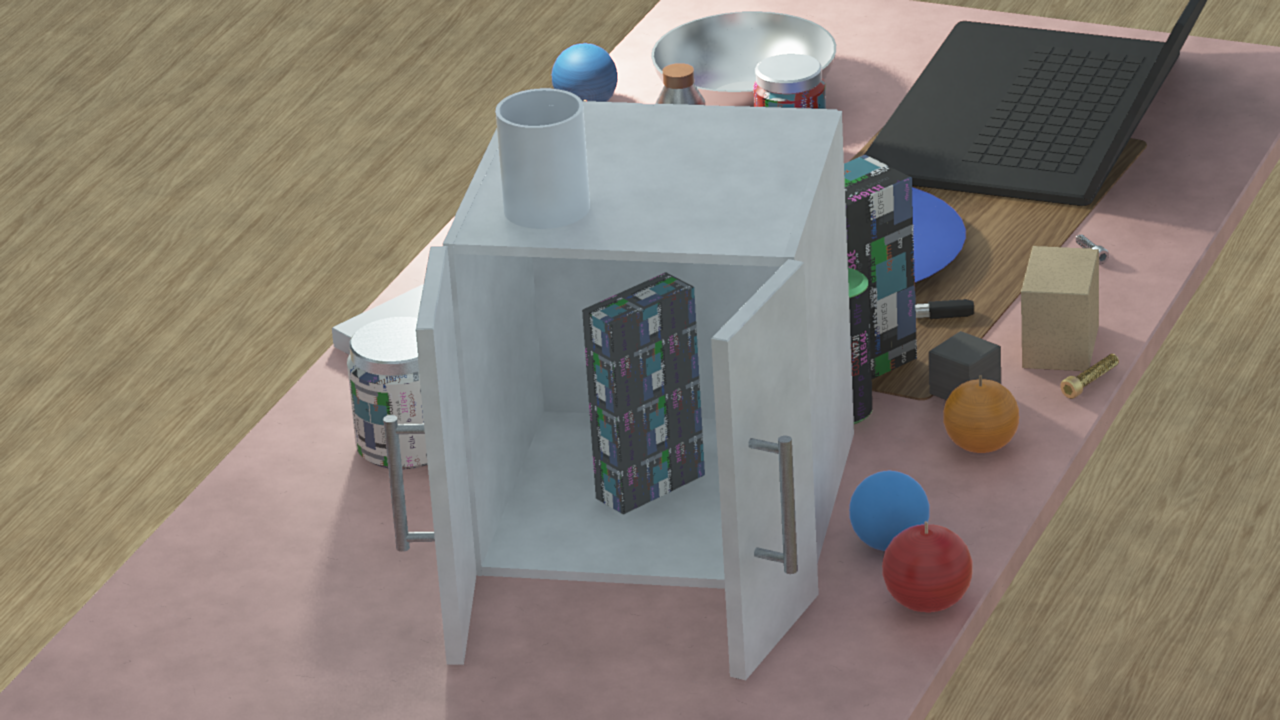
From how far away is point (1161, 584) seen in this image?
198.40 inches

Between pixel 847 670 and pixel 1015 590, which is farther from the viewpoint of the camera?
pixel 1015 590

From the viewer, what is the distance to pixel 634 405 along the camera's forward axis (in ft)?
11.913

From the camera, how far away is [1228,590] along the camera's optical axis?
197.65 inches

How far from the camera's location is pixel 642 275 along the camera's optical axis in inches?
147.32

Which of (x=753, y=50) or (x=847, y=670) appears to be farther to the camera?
(x=753, y=50)

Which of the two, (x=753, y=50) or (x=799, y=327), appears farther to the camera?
(x=753, y=50)

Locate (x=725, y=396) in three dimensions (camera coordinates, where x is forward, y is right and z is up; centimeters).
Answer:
(332.7, 6.5, -2.8)

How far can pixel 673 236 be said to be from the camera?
3.452 m

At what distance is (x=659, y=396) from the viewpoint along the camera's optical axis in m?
3.647

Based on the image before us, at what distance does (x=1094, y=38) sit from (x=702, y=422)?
2.715ft

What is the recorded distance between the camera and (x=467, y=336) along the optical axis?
352.5 centimetres

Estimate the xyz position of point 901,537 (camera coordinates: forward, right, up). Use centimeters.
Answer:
(351.3, 21.1, -14.3)

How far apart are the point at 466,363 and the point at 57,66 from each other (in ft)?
9.923

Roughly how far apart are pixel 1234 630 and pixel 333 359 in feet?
4.642

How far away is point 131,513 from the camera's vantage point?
5308 millimetres

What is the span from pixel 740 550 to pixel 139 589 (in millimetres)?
549

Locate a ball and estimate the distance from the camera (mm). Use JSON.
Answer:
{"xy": [887, 507], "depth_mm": 3572}

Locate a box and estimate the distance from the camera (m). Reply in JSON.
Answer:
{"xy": [644, 392], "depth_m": 3.634}
